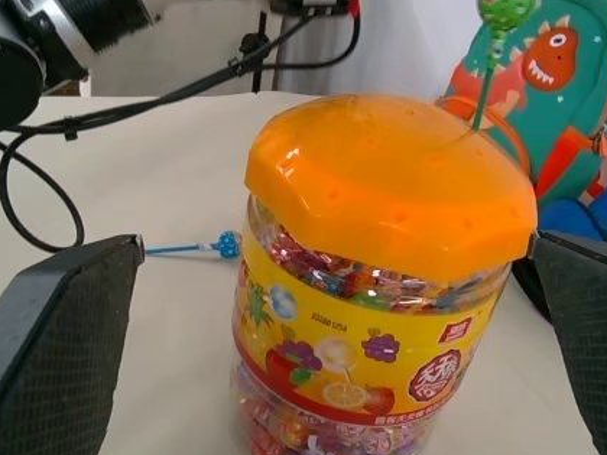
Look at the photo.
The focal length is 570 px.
What's the z-distance of the surface at (558, 26) from the camera (cm)? Number only.
70.0
What's the z-distance of the surface at (362, 367) from the camera (cm)? Number only.
26.9
What's the z-distance of the surface at (552, 253) from the camera (cm)? Number only.
9.7
